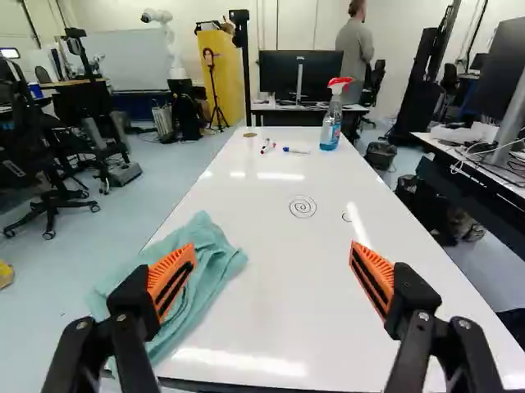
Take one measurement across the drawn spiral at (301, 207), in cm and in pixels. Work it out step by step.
Physical size ≈ 6.7 cm
Edge pixels: (289, 207), (316, 207)
Size in pixels = 316 - 289 = 27 px
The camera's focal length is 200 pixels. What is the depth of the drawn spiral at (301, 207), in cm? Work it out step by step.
Depth = focal length * physical size / size in pixels = 200 * 6.7 / 27 = 49.6 cm
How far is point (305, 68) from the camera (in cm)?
175.3
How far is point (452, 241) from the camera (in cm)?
143.7
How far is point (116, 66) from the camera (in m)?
3.823
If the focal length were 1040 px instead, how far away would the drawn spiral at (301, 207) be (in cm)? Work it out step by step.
Depth = focal length * physical size / size in pixels = 1040 * 6.7 / 27 = 258.1 cm
